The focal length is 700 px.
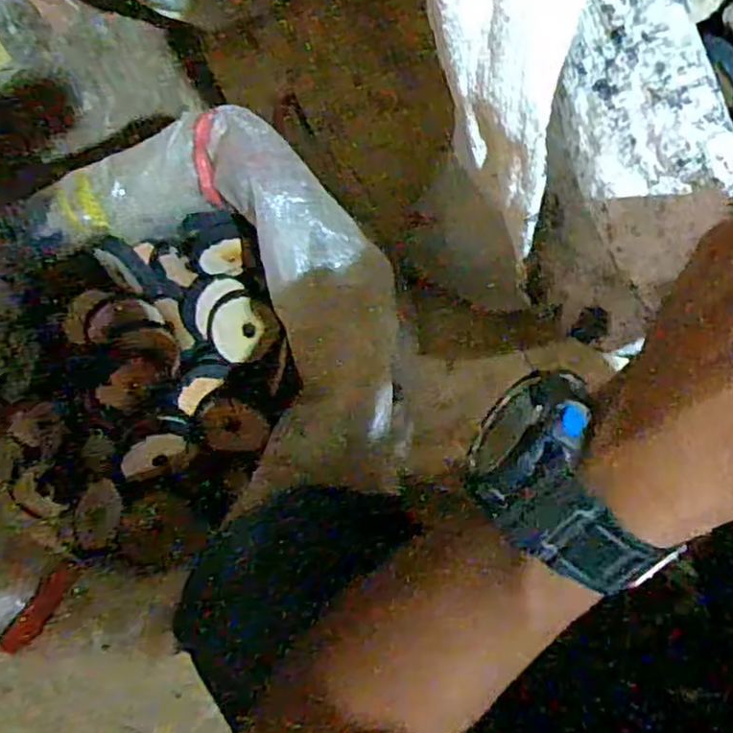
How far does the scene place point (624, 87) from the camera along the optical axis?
0.24 metres

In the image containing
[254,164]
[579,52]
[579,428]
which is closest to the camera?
[579,428]

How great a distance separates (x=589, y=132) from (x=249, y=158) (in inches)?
8.87

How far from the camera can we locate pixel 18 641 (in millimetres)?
427

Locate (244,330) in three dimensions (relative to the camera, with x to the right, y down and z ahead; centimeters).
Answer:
(-8.3, -2.6, 48.3)

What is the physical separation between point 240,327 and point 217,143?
126 millimetres

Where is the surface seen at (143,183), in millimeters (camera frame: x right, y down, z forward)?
(-145, -121, 456)

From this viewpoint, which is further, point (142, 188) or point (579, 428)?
point (142, 188)

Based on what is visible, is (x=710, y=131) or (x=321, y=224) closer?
(x=710, y=131)

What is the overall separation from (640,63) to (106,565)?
16.66 inches

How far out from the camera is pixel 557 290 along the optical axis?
12.24 inches

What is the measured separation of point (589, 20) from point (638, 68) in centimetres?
2.9

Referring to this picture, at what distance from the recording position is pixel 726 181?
224 mm

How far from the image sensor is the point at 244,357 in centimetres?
49.3

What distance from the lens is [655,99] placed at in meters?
0.23

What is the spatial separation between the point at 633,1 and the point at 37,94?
2.314ft

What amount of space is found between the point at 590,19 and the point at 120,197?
32.0cm

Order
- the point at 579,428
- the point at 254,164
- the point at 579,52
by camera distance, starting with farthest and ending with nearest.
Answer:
1. the point at 254,164
2. the point at 579,52
3. the point at 579,428

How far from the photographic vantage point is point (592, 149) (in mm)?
251

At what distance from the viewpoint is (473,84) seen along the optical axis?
0.24 metres

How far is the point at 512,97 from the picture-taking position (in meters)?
0.23

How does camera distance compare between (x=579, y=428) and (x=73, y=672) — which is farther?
(x=73, y=672)

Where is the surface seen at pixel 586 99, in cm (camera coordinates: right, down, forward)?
(8.3, -10.1, 24.9)
